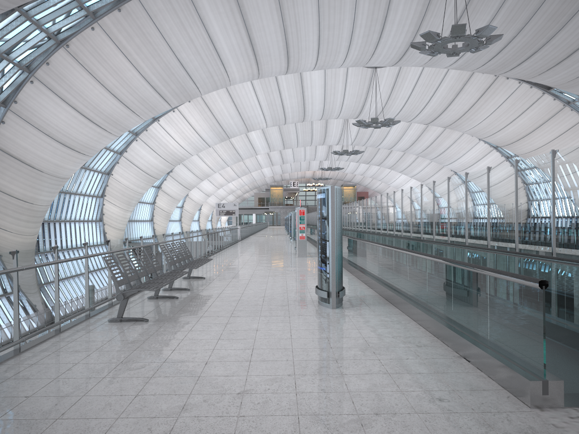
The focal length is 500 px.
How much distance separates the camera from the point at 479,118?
47911 mm

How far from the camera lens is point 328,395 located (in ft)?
12.7

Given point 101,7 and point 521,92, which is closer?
point 101,7

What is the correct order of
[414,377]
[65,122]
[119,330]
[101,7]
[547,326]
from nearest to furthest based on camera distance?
[414,377] < [547,326] < [119,330] < [101,7] < [65,122]

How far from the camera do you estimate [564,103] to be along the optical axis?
43.5 meters

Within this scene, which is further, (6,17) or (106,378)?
(6,17)

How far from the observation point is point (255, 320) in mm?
6849

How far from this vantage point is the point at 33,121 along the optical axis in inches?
1076

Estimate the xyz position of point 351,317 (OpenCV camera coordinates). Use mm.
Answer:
(866, 1399, 6949)

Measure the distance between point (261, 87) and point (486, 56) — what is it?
62.5 ft

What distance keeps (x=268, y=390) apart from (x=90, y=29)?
2526cm

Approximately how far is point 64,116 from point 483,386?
94.4 feet

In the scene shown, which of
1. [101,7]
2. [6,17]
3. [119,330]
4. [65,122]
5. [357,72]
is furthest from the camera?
[357,72]

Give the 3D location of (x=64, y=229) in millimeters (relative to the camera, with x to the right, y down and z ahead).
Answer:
(-17558, 950, 39172)

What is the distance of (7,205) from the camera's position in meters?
29.3

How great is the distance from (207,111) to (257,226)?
19.4 meters

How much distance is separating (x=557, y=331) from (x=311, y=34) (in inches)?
1024

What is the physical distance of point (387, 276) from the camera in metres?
8.87

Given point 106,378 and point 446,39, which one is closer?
point 106,378

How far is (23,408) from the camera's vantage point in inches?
144

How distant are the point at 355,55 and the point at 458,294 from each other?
95.4 feet

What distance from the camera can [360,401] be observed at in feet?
12.3

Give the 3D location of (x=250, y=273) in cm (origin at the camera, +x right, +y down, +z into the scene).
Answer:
(-102, 146, 1300)
